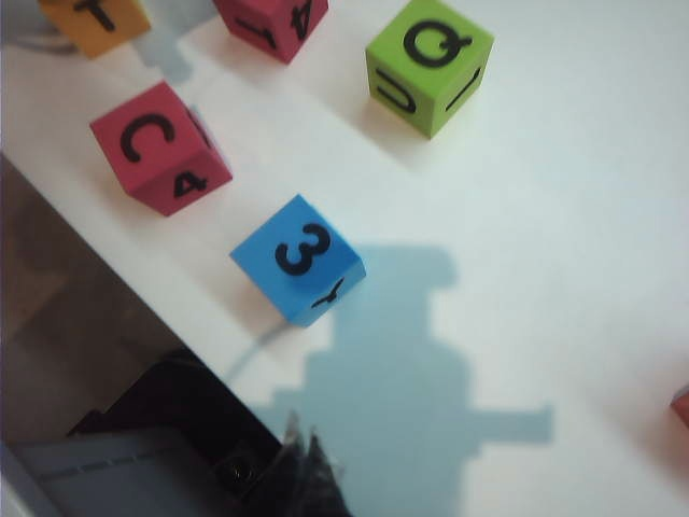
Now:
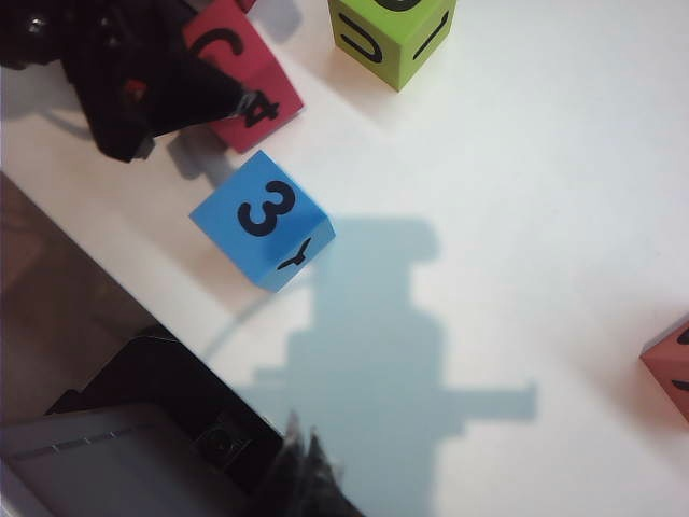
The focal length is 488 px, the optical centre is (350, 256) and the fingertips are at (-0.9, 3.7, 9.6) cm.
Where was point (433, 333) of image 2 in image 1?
[454, 362]
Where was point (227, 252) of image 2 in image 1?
[264, 290]
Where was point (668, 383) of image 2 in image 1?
out of view
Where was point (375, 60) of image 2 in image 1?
[408, 111]
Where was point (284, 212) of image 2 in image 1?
[319, 254]
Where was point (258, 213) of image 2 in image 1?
[295, 254]
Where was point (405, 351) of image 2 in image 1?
[426, 379]
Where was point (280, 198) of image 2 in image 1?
[316, 240]
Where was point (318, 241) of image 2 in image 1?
[350, 281]
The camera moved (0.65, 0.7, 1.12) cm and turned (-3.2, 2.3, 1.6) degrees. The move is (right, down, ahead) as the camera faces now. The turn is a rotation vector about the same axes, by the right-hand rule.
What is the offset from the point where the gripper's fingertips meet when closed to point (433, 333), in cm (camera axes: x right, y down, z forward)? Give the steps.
Match in image 1: (454, 362)
Lens distortion: small
Without the rotation = (454, 362) rotated by (3.2, -2.3, -1.6) degrees = (435, 330)
Disparity in y = 330 - 333 = -3 px, too small to triangulate
Depth by eye ≈ 28.2 cm
Right of the camera = (x - centre x) * depth / focal length = (433 - 350) * 28.2 / 488 = 4.8 cm
Down from the camera = (y - centre y) * depth / focal length = (333 - 256) * 28.2 / 488 = 4.4 cm
From the fingertips = (right, down, depth) - fingertips = (4.8, 4.4, 28.2) - (-0.9, 3.7, 9.6) = (5.7, 0.7, 18.6) cm
Between the fingers? no
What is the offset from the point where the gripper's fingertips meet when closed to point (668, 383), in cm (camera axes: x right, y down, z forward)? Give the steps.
Match in image 1: out of view, so can't triangulate
Depth by eye ≈ 26.1 cm
Right of the camera = (x - centre x) * depth / focal length = (668 - 350) * 26.1 / 488 = 17.0 cm
Down from the camera = (y - centre y) * depth / focal length = (383 - 256) * 26.1 / 488 = 6.8 cm
From the fingertips = (right, down, depth) - fingertips = (17.0, 6.8, 26.1) - (-0.9, 3.7, 9.6) = (17.9, 3.1, 16.5) cm
Between the fingers? no
